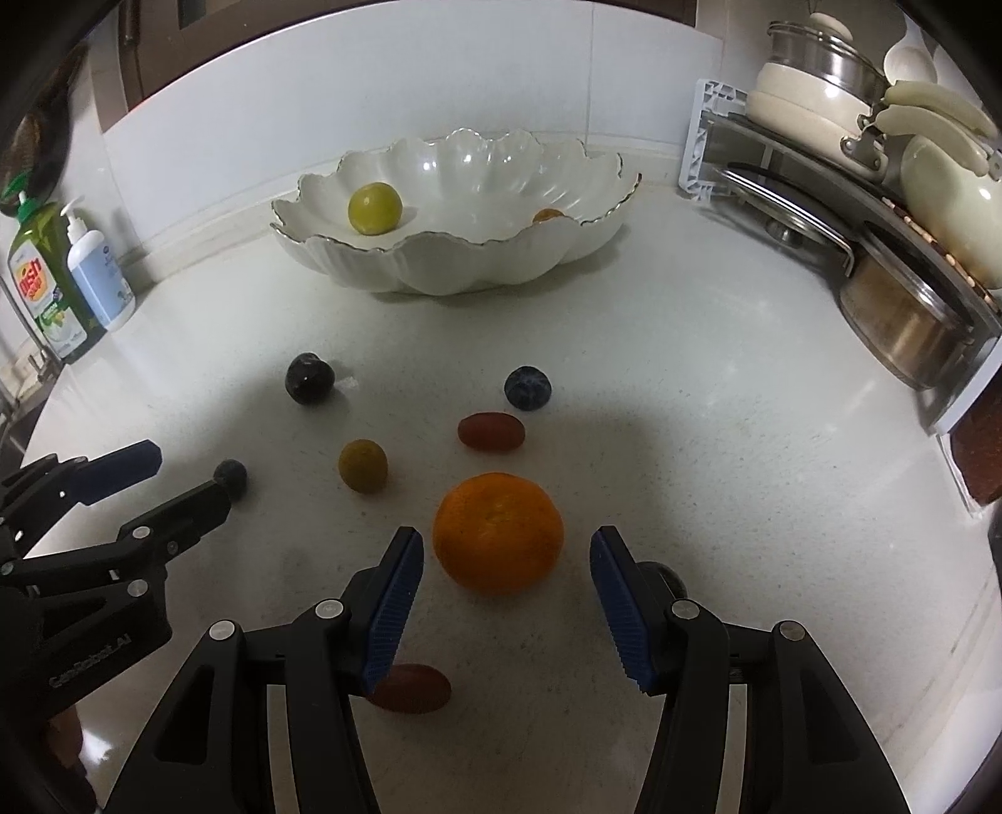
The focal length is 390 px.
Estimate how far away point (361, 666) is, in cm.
6.1
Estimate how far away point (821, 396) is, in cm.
19.8
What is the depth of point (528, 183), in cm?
32.1
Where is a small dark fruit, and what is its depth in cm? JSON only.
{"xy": [307, 377], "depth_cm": 17.9}
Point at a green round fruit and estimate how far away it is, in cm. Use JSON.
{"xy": [374, 207], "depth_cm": 26.9}
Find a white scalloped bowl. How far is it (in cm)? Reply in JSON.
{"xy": [471, 193], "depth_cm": 33.5}
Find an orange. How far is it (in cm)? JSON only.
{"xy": [499, 530], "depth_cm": 11.9}
